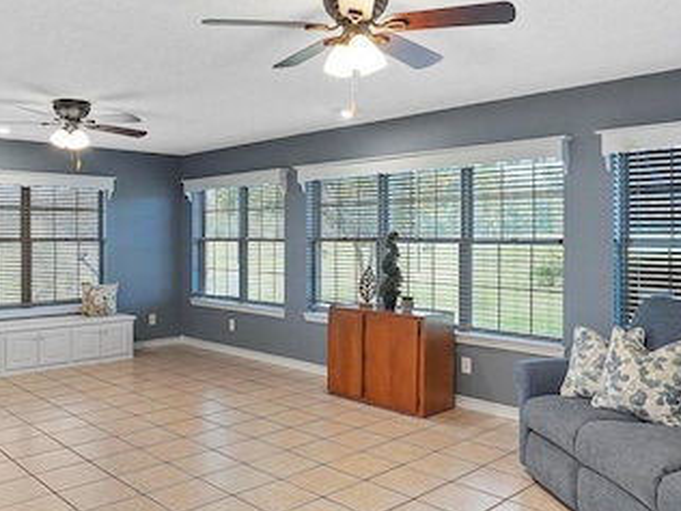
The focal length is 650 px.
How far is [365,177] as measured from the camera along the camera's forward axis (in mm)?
6307

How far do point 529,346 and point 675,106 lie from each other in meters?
1.95

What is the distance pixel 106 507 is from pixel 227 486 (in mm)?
676

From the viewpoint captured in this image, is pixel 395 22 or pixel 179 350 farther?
pixel 179 350

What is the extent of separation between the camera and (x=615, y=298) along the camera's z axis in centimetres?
460

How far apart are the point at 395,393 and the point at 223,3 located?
11.6ft

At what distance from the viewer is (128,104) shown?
16.7ft

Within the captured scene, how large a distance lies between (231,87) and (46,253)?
4074 mm

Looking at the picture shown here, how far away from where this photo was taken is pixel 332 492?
3.74 meters

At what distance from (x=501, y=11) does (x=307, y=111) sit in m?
3.36

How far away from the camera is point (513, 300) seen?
529 cm

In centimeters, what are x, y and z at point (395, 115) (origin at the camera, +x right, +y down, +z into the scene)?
(48, -126, 584)

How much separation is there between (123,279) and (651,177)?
19.9 feet

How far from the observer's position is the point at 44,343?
688cm

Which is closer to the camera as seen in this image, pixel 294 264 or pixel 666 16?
pixel 666 16

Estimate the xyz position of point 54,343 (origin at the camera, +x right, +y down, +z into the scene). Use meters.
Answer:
(-3.11, 0.95, 6.96)

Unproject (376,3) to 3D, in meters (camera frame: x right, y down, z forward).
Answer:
(0.14, -1.01, 2.59)

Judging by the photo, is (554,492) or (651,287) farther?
(651,287)

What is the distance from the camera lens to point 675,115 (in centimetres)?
428

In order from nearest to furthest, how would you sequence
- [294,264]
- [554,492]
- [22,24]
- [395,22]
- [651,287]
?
1. [395,22]
2. [22,24]
3. [554,492]
4. [651,287]
5. [294,264]

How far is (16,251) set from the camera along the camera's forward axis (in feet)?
23.6

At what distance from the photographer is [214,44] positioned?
11.4 feet

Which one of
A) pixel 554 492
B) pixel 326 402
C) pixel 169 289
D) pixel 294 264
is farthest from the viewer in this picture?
pixel 169 289
